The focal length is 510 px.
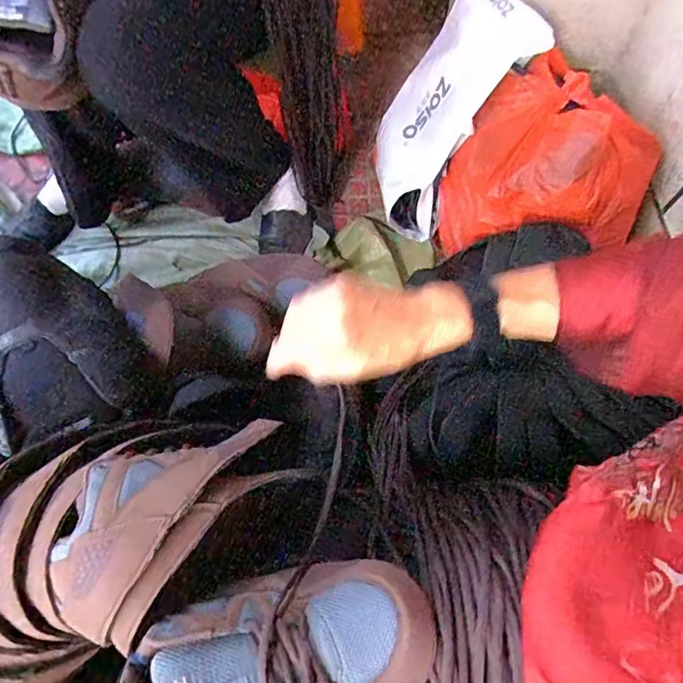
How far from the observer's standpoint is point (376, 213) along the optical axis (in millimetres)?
929

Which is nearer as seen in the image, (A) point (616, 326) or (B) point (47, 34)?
(A) point (616, 326)

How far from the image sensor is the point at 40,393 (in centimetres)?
49.1

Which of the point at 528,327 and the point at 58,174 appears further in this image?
the point at 58,174

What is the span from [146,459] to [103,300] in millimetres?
258

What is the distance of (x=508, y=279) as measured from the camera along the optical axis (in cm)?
38.7

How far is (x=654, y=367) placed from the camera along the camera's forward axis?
394 millimetres

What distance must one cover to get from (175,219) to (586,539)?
0.80 metres

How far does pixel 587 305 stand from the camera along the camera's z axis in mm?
374

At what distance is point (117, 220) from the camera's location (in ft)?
2.93

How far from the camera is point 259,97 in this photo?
2.391 ft

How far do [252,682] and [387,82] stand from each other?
3.621 ft

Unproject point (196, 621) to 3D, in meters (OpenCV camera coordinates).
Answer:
(-0.100, 0.192, 0.353)

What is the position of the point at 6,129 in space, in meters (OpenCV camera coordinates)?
(-0.637, -0.403, 0.989)

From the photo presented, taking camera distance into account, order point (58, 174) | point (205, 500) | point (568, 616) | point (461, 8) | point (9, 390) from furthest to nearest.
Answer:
point (58, 174)
point (461, 8)
point (9, 390)
point (205, 500)
point (568, 616)

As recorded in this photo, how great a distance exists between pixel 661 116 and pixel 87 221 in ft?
2.98

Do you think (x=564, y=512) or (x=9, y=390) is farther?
(x=9, y=390)

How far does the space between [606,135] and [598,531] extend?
0.54m

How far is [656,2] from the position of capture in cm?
72.6

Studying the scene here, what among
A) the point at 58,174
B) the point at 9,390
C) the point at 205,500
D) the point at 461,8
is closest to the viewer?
the point at 205,500

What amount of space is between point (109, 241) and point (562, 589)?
2.802ft

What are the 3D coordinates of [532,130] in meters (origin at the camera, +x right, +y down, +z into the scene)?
(0.260, -0.287, 0.696)

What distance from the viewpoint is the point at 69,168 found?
82.9cm
